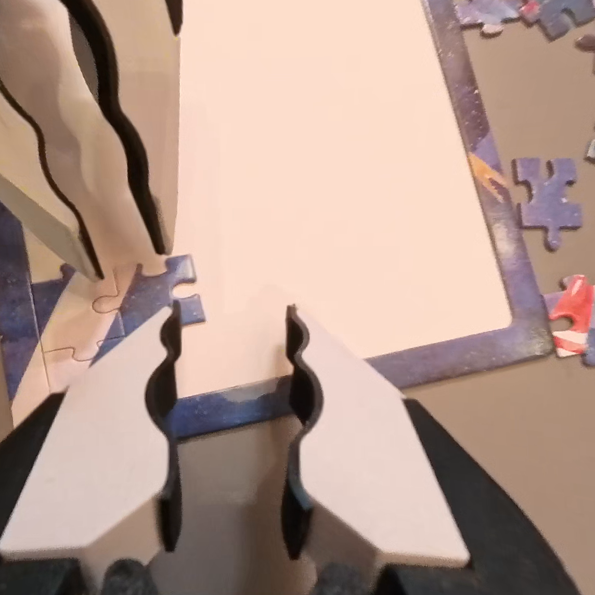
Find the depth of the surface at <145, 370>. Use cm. 9.4
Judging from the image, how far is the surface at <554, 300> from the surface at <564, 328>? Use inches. 0.5
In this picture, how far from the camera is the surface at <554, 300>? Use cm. 19.6
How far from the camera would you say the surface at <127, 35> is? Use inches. 4.5
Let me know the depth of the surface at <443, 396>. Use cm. 17.5
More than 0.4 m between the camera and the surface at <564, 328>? No
